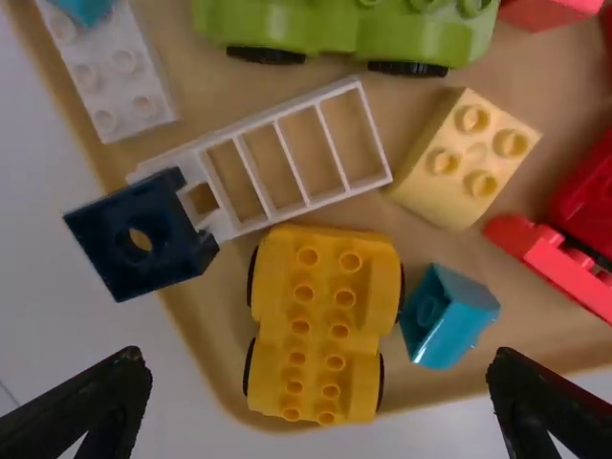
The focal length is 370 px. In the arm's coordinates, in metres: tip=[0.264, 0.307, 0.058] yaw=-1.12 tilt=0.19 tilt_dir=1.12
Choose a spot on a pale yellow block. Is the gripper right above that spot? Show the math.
Pale yellow block: at (464, 158)
Going straight down, the gripper lands at: (332, 280)
Error right in the image ≈ 0.046 m
Error up in the image ≈ 0.047 m
Image right, in the arm's axes = (cos(yaw), sin(yaw)) = (cos(-1.12), sin(-1.12)) = (0.436, -0.900)
Image up, in the arm's axes = (-sin(yaw), cos(yaw)) = (0.900, 0.436)
Move = error right · image right + error up · image up = 0.046 · (0.436, -0.900) + 0.047 · (0.900, 0.436) = (0.062, -0.021) m
New position = tip + move = (0.264, 0.307) + (0.062, -0.021) = (0.326, 0.286) m
Length of the move = √(0.062² + (-0.021)²) = 0.065 m
Lined up (within 0.02 m)? 0.065 ≥ 0.02, so no
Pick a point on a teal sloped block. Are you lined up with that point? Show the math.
Teal sloped block: at (447, 316)
Going straight down, the gripper lands at: (332, 280)
Error right in the image ≈ 0.045 m
Error up in the image ≈ -0.014 m
Image right, in the arm's axes = (cos(yaw), sin(yaw)) = (cos(-1.12), sin(-1.12)) = (0.436, -0.900)
Image up, in the arm's axes = (-sin(yaw), cos(yaw)) = (0.900, 0.436)
Move = error right · image right + error up · image up = 0.045 · (0.436, -0.900) + (-0.014) · (0.900, 0.436) = (0.007, -0.047) m
New position = tip + move = (0.264, 0.307) + (0.007, -0.047) = (0.271, 0.260) m
Length of the move = √(0.007² + (-0.047)²) = 0.048 m
Lined up (within 0.02 m)? 0.048 ≥ 0.02, so no
